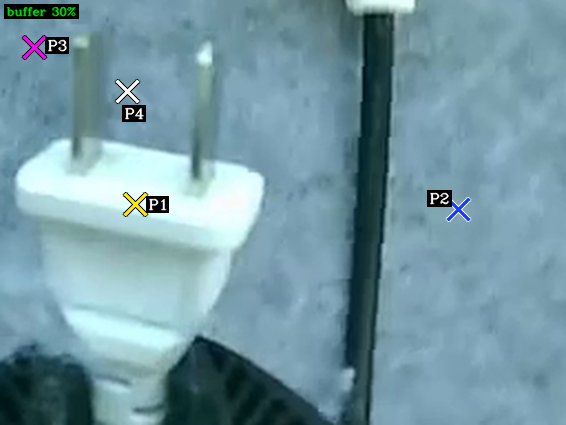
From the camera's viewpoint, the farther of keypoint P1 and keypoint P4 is keypoint P4.
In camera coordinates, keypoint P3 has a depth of 17.4cm.
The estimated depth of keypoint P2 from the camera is 18.6cm.
